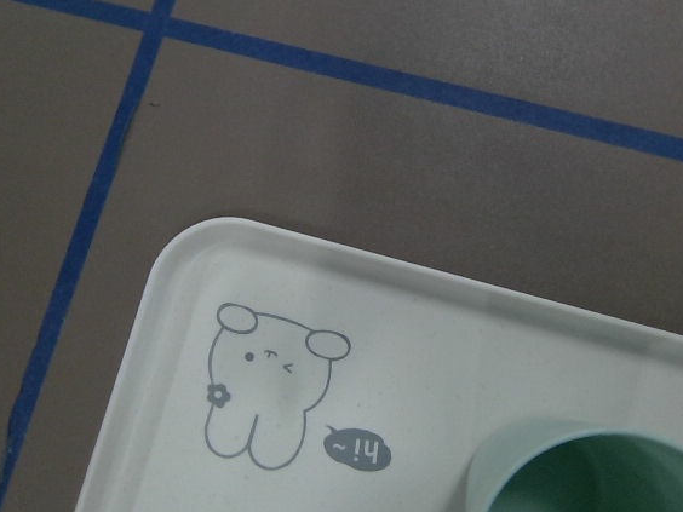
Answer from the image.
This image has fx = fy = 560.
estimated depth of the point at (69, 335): 0.252 m
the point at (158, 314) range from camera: 0.244 m
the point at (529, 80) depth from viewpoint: 0.247 m
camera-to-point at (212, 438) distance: 0.239 m
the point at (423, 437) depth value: 0.231 m
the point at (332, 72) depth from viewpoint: 0.256 m
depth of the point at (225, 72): 0.261 m
